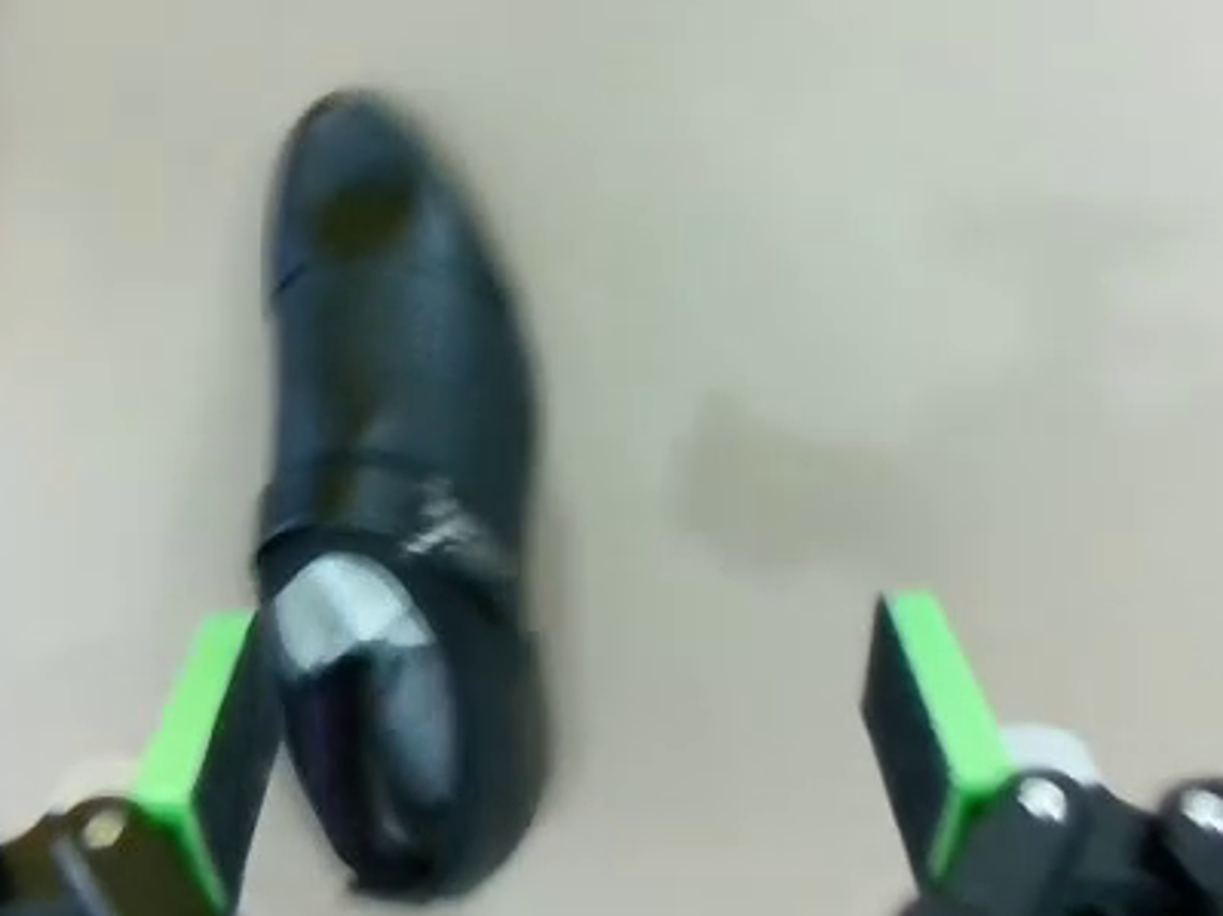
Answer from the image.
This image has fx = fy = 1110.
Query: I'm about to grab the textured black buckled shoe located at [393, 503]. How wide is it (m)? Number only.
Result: 0.084
